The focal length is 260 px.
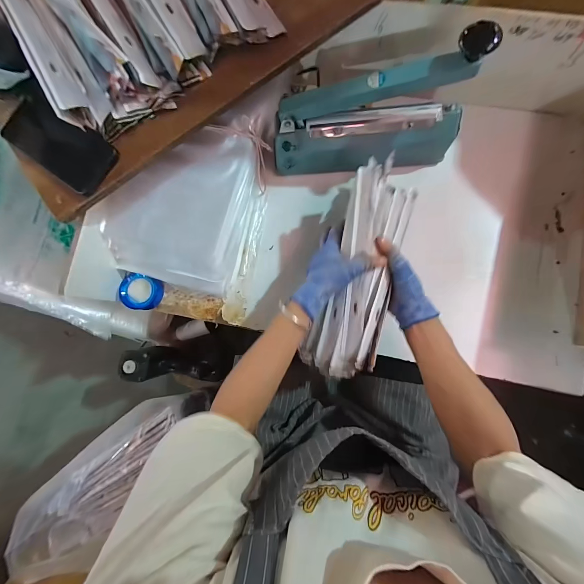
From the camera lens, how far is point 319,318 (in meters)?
0.390

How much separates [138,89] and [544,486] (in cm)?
61.9

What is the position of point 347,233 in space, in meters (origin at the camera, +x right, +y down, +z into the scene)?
(0.080, -0.084, 0.380)

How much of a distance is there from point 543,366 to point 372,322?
0.325 metres

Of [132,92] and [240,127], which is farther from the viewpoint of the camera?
[240,127]

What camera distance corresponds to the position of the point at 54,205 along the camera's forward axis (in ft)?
1.159

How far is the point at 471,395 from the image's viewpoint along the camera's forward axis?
1.042 ft

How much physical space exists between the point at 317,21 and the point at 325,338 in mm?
455

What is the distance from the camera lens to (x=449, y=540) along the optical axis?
0.636 feet

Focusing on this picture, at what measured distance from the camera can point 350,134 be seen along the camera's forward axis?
0.450 meters

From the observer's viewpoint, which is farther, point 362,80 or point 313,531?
point 362,80

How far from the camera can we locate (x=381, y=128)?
44.1cm

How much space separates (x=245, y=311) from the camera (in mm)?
478

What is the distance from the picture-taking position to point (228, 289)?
479mm

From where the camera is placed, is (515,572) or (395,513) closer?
(515,572)

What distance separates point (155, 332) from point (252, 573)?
59.5cm

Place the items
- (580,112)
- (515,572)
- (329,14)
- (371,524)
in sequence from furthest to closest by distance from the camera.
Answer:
(580,112), (329,14), (371,524), (515,572)

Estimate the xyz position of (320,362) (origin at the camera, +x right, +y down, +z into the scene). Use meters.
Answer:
(0.041, 0.103, 0.382)

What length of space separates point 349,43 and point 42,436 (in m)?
1.544

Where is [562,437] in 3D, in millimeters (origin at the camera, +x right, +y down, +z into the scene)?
(846, 455, 821)

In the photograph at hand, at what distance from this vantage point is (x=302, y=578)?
0.163 metres

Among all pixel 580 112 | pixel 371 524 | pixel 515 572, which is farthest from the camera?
pixel 580 112

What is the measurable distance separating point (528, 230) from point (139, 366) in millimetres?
813
